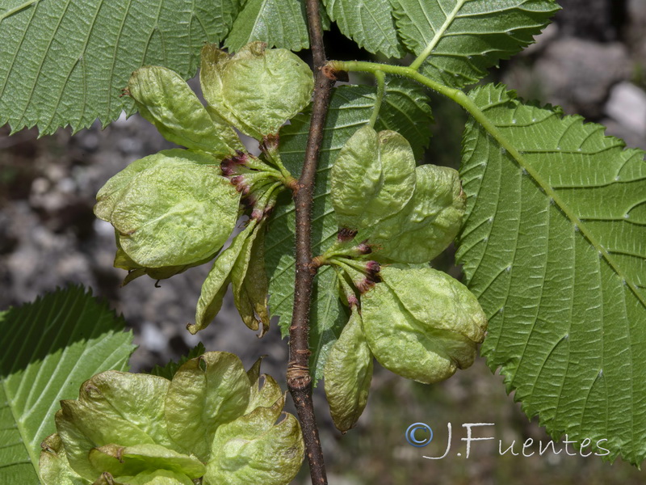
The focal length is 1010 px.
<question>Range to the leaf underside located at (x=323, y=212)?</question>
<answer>Depth: 15.5 centimetres.</answer>
